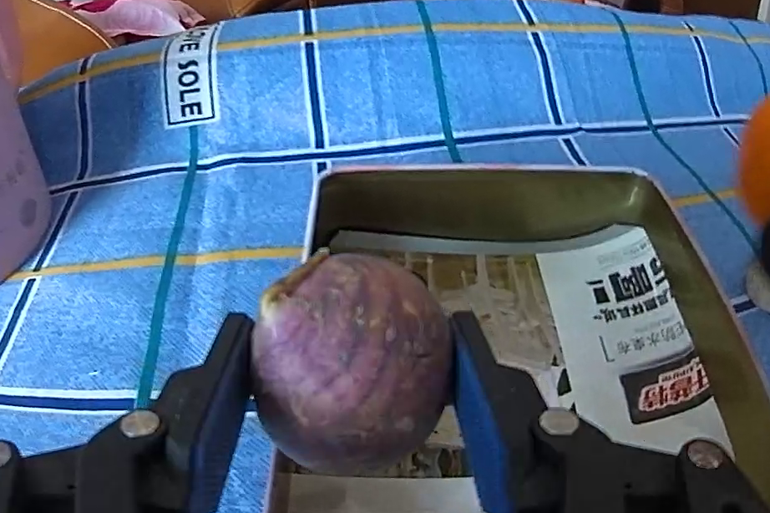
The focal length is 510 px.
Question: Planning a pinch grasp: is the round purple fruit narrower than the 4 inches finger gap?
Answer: yes

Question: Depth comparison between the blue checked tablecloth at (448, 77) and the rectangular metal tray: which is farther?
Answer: the blue checked tablecloth

